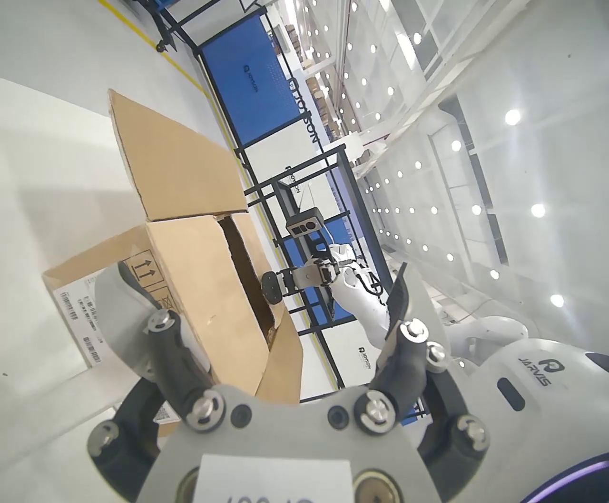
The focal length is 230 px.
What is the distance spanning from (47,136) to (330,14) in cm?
561.8

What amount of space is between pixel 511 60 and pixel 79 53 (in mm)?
5068

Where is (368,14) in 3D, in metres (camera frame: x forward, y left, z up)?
(3.716, -1.364, 4.262)

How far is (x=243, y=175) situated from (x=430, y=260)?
527.6 cm

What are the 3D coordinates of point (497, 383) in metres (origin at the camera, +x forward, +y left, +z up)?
(0.384, -0.375, -0.231)

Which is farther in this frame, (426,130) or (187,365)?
(426,130)

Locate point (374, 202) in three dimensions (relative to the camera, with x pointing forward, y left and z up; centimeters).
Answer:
(638.0, -234.4, 150.5)

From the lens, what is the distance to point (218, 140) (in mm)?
2773

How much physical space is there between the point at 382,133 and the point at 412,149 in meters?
0.902

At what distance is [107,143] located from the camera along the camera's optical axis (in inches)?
15.36

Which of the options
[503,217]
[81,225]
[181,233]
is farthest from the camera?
[503,217]

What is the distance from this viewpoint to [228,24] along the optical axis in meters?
2.818

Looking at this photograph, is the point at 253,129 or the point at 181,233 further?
the point at 253,129

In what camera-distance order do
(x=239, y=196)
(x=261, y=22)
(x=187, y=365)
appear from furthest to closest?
1. (x=261, y=22)
2. (x=239, y=196)
3. (x=187, y=365)

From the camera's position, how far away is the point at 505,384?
36.8cm

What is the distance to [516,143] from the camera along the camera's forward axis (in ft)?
11.053

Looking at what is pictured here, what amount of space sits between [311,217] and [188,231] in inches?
8.70

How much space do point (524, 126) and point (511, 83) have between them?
678 mm

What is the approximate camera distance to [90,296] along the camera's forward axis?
0.226m

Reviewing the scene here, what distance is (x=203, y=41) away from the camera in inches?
115.59

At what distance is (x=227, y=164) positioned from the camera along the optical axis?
1.409 ft

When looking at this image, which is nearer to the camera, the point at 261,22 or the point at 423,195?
the point at 261,22

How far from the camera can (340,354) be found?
325.7 cm
